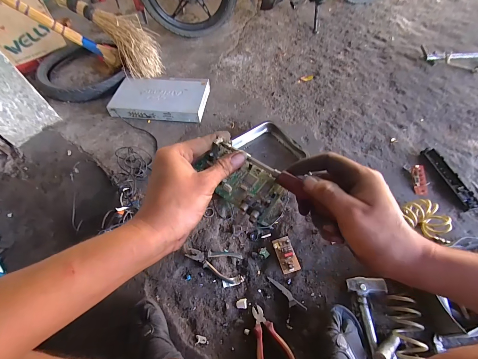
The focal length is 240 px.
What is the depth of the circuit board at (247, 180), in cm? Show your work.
Opposite edges: (205, 153), (282, 213)
Actual size ~ 12.2 cm
Size in the image = sqrt((282 - 205)**2 + (213 - 153)**2) = 98 px
Distance = focal length * actual size / size in the image = 240 * 12.2 / 98 = 29.9 cm
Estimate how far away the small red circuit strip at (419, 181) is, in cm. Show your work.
Opposite edges: (416, 164), (422, 195)
Actual size ~ 11.6 cm
Size in the image = sqrt((422 - 416)**2 + (195 - 164)**2) = 32 px
Distance = focal length * actual size / size in the image = 240 * 11.6 / 32 = 87.0 cm
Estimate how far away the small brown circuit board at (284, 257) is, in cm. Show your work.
Opposite edges: (279, 238), (293, 272)
Actual size ~ 11.9 cm
Size in the image = sqrt((293 - 279)**2 + (272 - 238)**2) = 37 px
Distance = focal length * actual size / size in the image = 240 * 11.9 / 37 = 77.2 cm
